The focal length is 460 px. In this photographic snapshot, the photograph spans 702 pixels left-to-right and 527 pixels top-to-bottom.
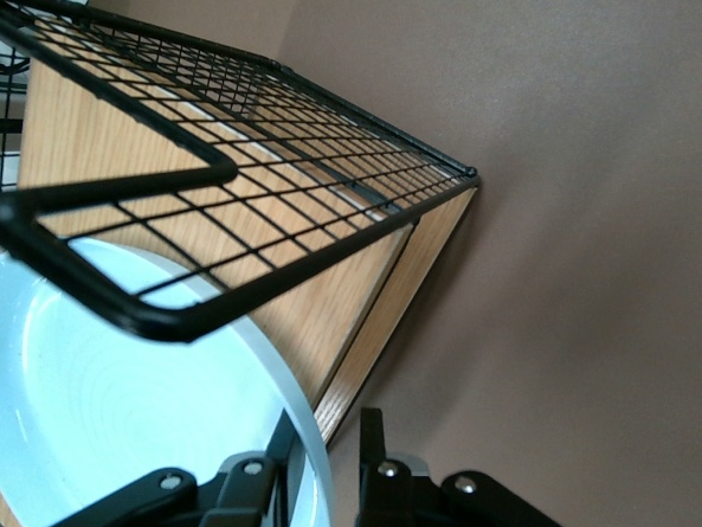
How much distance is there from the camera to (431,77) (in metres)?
0.273

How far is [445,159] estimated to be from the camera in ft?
0.906

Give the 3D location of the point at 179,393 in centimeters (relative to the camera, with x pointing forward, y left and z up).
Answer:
(18.9, 7.1, -5.4)

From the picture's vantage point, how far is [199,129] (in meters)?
0.132

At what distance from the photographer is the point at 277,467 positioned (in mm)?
124

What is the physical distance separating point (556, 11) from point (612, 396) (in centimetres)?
22.5

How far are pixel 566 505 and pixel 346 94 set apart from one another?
31.4 centimetres

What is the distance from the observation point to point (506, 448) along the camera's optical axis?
31.3cm

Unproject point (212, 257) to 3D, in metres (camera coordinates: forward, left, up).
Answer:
(0.164, 0.049, 0.002)

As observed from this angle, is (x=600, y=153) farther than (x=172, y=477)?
Yes

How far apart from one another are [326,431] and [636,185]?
0.898ft

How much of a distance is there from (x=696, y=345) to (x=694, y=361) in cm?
1.0

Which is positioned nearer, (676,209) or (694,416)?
(676,209)

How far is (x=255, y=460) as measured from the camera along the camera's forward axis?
12.2 centimetres

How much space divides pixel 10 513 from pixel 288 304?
25.7 centimetres

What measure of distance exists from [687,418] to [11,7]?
0.373 m

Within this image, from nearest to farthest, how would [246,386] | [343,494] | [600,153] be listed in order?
[246,386]
[600,153]
[343,494]

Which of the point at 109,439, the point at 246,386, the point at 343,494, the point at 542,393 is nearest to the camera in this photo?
the point at 246,386

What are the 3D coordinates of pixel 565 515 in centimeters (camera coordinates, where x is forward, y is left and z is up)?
(30.7, -14.8, -17.4)

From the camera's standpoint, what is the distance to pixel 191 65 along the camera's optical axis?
0.228 meters

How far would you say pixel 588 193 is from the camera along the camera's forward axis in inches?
9.99

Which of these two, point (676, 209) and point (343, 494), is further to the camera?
point (343, 494)

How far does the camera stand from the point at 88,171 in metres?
0.178
